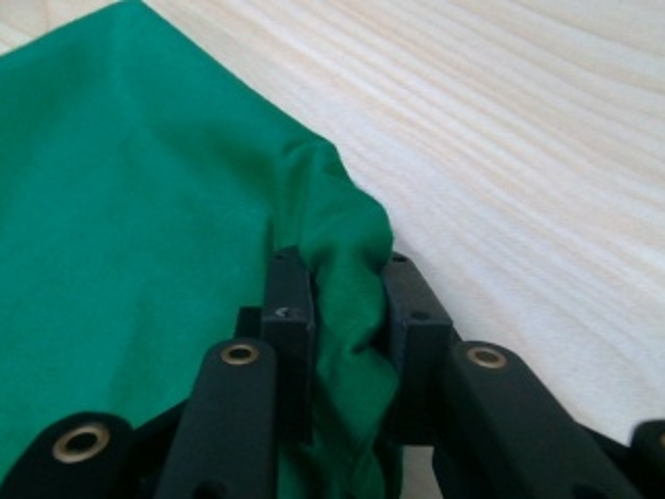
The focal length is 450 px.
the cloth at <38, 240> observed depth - 11.3 centimetres
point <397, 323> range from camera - 7.6 centimetres
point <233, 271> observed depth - 10.3 centimetres
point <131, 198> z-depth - 12.0 centimetres
